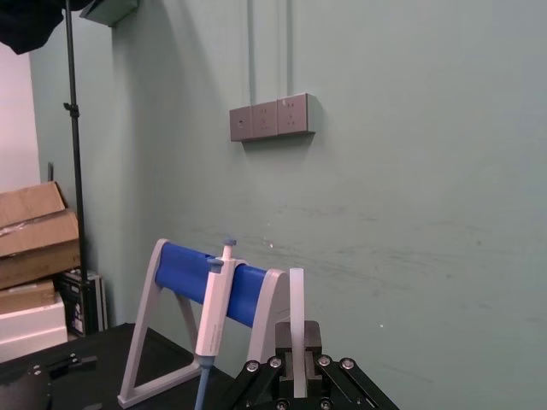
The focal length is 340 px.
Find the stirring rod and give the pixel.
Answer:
(297, 325)

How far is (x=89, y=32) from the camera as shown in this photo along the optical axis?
5.093ft

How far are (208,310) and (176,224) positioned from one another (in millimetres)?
835

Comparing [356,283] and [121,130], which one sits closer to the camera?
[356,283]

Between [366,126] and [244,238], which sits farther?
[244,238]

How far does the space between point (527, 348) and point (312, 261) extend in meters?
0.439

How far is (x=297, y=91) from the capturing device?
813 mm

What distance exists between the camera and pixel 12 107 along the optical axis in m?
2.120

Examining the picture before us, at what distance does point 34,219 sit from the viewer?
155.8 centimetres

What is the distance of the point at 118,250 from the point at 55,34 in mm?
1314

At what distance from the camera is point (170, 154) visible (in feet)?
3.901

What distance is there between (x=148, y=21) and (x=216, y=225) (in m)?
0.809

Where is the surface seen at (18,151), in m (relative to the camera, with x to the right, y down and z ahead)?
(-1.676, -0.382, 2.160)

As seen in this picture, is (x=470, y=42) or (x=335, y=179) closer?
(x=470, y=42)

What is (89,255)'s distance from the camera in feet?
5.788

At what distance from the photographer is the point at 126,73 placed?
1.353m

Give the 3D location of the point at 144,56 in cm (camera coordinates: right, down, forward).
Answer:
(-50.1, -58.0, 126.0)

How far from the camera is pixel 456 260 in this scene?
0.614 m
